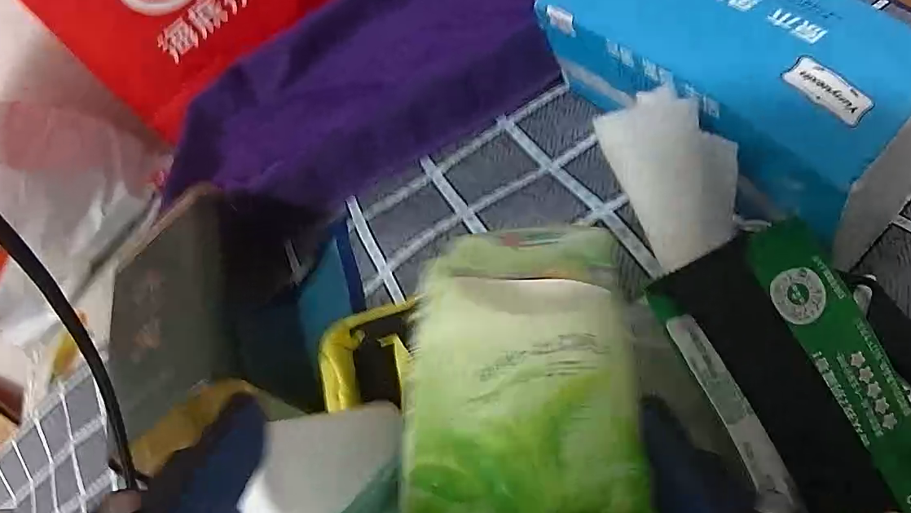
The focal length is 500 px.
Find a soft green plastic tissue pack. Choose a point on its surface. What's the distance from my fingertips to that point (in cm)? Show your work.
Where the fingertips would meet: at (444, 395), depth ≈ 13.1 cm
Soft green plastic tissue pack: at (524, 454), depth ≈ 9.1 cm
Ahead = object depth - fingertip depth = 9.1 - 13.1 = -4.0 cm
Right of the fingertips ≈ 1.5 cm
Down from the fingertips ≈ 0.2 cm
Distance = √(ahead² + right² + down²) = √((-4.0)² + 1.5² + 0.2²) = 4.3 cm
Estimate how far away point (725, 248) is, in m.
0.12
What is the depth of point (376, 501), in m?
0.09
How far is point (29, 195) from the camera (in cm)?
29.3
